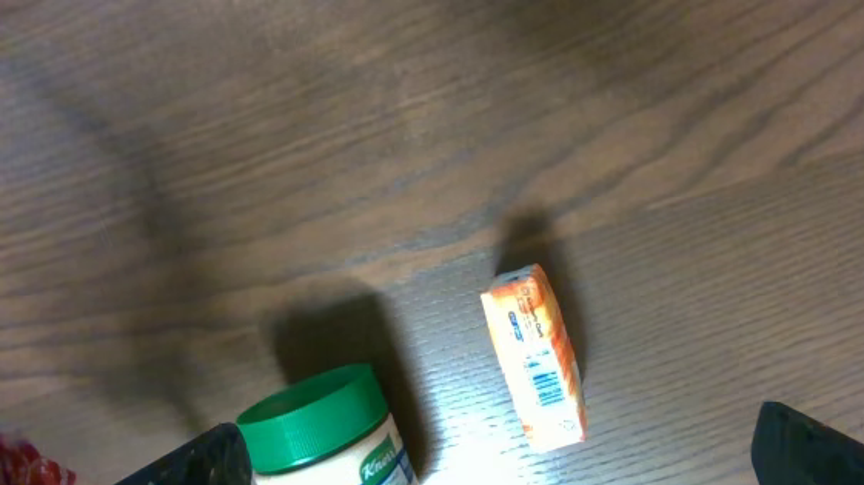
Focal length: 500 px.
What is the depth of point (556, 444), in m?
0.21
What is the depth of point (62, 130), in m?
0.27
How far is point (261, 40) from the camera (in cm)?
25.3
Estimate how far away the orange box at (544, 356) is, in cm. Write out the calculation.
True span ≈ 3.2 cm
Edge pixels: (502, 371), (571, 348)
Apparent span = √((571 - 502)² + (371 - 348)²) = 73 px
Distance = focal length · true span / apparent span = 500 · 3.2 / 73 = 21.9 cm
